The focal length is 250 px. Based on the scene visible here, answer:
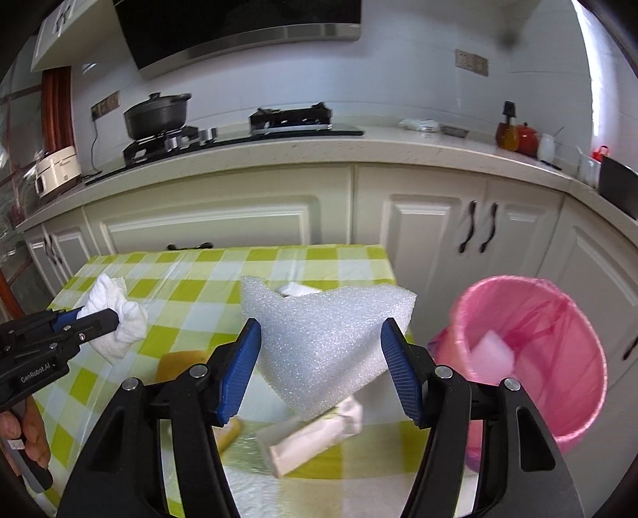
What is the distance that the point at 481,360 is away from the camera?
10.94 inches

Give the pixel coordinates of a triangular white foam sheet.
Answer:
(324, 335)

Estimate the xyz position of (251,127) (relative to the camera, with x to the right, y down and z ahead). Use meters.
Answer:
(-0.178, -0.352, 0.552)

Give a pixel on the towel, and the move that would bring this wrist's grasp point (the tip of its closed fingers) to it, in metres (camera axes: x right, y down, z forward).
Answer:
[133,323], offset (-0.145, 0.010, 0.016)

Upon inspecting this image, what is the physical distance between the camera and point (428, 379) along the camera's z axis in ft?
0.231

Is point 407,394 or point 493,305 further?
point 493,305

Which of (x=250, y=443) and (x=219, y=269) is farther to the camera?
(x=219, y=269)

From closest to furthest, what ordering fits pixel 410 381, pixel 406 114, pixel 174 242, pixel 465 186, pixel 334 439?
pixel 410 381 < pixel 334 439 < pixel 465 186 < pixel 174 242 < pixel 406 114

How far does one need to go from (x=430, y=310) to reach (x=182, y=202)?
0.676 meters

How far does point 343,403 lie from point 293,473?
8.7 centimetres

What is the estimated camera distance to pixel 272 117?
54.2cm

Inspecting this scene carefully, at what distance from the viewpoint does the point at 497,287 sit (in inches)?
10.49

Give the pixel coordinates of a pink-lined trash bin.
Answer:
(530,359)

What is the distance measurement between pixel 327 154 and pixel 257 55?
750mm

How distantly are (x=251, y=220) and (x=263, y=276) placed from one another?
0.463 feet

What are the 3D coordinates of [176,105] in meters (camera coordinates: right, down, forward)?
(-0.445, -0.487, 0.546)

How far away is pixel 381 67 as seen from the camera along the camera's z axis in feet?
2.330

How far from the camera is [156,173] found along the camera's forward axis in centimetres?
39.0

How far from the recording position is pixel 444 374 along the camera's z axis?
2.71 inches

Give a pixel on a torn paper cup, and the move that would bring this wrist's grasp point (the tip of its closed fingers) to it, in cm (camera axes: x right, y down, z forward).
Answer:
(314,434), offset (-0.6, 10.0, 3.2)

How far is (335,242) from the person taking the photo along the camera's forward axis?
511 mm
